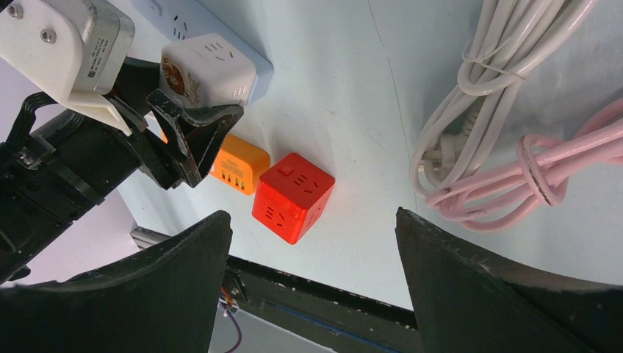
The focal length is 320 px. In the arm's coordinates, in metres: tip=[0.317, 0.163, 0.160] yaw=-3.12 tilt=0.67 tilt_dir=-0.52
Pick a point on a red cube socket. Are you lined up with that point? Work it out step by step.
Red cube socket: pixel (294, 187)
Going straight down, the gripper lands at: (416, 118)
Gap right in the picture ≈ -0.094 m
Gap up in the picture ≈ -0.079 m
Picture right, in the arm's axes = (cos(yaw), sin(yaw)) = (cos(-3.12), sin(-3.12)) = (-1.000, -0.022)
Picture up, in the arm's axes = (-sin(yaw), cos(yaw)) = (0.022, -1.000)
Move = gap right · picture right + gap up · picture up = -0.094 · (-1.000, -0.022) + (-0.079) · (0.022, -1.000) = (0.092, 0.081) m
Target = tip + move = (0.317, 0.163) + (0.092, 0.081) = (0.409, 0.244) m
Distance to move = √(0.092² + 0.081²) = 0.123 m
Lined up (within 0.02 m)? 0.123 ≥ 0.02, so no
